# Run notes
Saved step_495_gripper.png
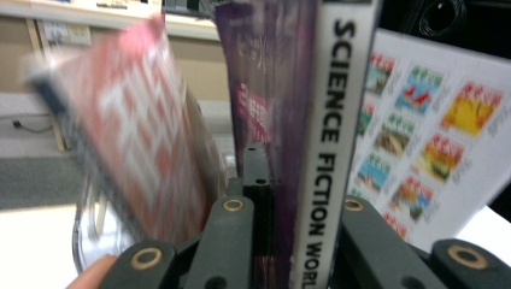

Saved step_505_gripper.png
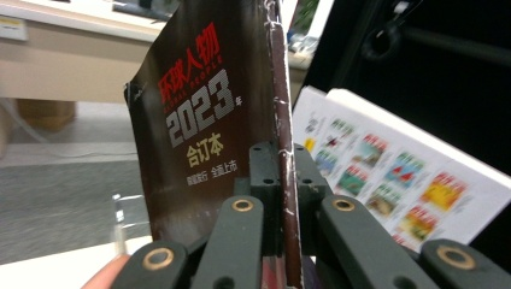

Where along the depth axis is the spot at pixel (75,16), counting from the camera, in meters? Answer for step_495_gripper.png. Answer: 1.11 m
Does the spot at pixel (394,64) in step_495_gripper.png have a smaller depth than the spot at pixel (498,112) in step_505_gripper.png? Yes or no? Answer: Yes
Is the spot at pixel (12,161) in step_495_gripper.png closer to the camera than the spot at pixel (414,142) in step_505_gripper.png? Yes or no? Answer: No
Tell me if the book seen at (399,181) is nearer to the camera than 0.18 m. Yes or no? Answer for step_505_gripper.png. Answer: No
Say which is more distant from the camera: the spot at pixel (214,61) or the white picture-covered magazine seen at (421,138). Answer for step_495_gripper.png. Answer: The spot at pixel (214,61)
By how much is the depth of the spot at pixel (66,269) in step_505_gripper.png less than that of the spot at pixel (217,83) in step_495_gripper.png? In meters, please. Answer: 1.17 m
